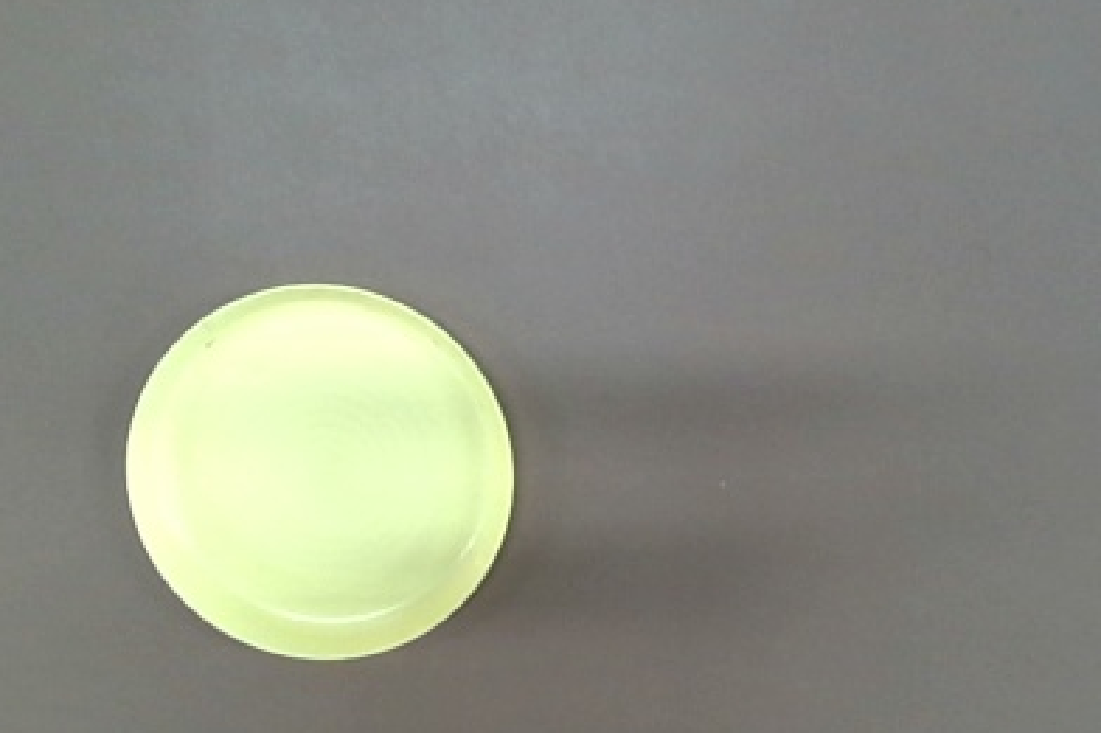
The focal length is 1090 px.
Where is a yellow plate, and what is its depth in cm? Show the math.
Location: (321, 470)
Opposite edges: (127, 471), (512, 471)
Size in pixels = 512 - 127 = 385 px
Actual size ~ 18.6 cm
Depth = focal length * actual size / size in pixels = 1090 * 18.6 / 385 = 52.7 cm
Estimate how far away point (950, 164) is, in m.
0.515
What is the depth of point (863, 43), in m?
0.505
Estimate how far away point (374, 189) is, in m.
0.514
